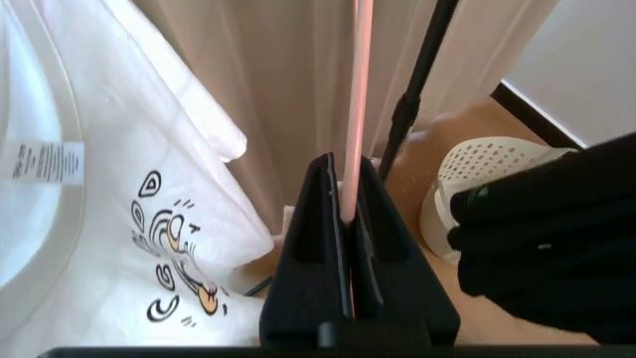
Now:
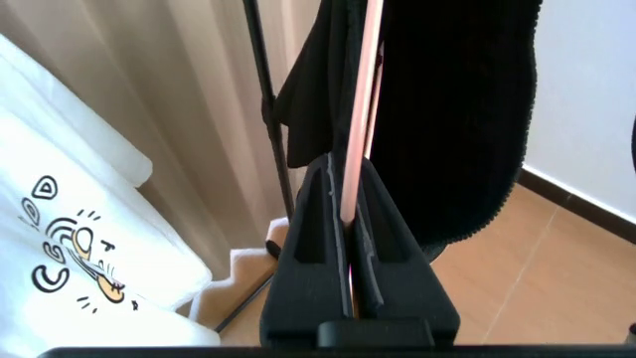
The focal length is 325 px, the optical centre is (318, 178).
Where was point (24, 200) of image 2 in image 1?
[133, 205]
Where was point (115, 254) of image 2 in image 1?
[199, 234]
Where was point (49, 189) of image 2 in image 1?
[153, 185]
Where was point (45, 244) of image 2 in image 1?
[157, 268]
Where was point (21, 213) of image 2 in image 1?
[132, 226]
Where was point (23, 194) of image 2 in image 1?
[132, 198]
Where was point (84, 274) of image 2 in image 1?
[188, 291]
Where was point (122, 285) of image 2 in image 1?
[215, 290]
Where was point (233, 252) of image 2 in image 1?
[286, 208]
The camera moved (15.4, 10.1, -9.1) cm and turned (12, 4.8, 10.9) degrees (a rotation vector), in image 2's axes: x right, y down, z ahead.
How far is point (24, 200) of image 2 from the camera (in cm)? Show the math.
In image 1: (133, 205)
Lens distortion: too large to triangulate
Depth by eye ≈ 37.6 cm
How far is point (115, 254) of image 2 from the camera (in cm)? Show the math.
In image 1: (199, 234)
Lens distortion: small
Corrected for the turn = (199, 234) rotated by (-12, -4.8, -10.9) degrees = (179, 338)
Shift in y = 338 - 254 = 84 px
Pixels from centre = 338 - 178 = 160 px
Depth = (focal length * move down - pixels from centre * move ahead) / shift = (325 * 10.1 - 160 * (-9.1)) / 84 = (3282.5 - (-1456)) / 84 = 4738.5 / 84 = 56.4 cm
